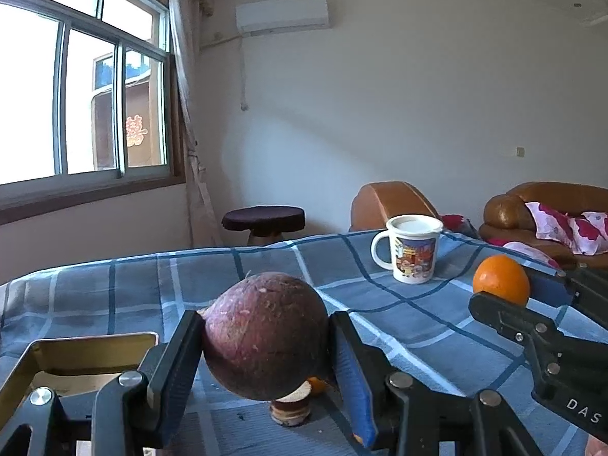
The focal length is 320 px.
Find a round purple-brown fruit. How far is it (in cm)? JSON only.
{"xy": [266, 328], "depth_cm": 9.6}
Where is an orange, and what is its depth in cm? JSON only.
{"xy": [500, 275], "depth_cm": 13.6}
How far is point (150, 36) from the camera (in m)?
2.108
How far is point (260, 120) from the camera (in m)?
2.571
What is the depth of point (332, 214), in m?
2.623
